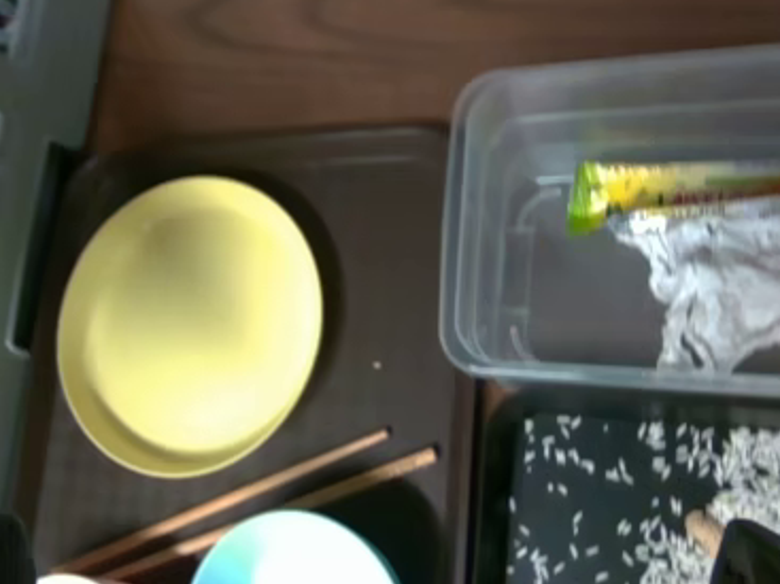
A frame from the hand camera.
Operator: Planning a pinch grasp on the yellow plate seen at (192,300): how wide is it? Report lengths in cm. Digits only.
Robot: 18.4
